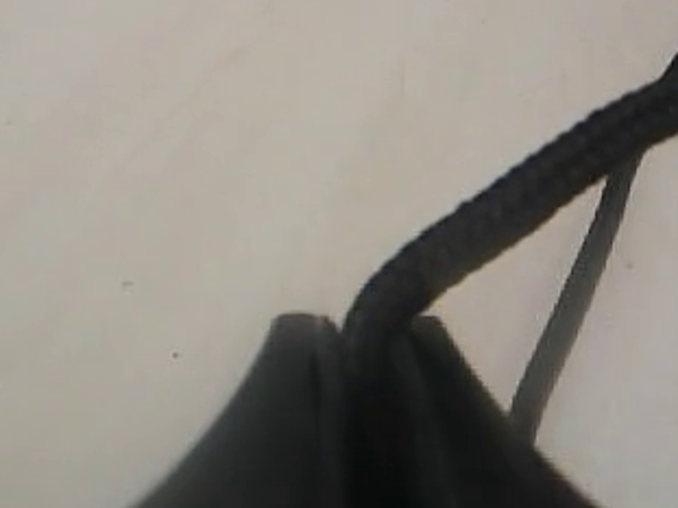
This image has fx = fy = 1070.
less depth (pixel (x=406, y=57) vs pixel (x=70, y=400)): pixel (x=70, y=400)
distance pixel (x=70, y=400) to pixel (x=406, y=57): 15.4 centimetres
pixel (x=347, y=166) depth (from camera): 32.9 centimetres
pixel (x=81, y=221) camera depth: 33.5 centimetres
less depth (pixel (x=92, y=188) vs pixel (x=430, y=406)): pixel (x=430, y=406)
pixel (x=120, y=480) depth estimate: 27.3 centimetres
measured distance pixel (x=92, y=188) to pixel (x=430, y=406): 26.6 centimetres
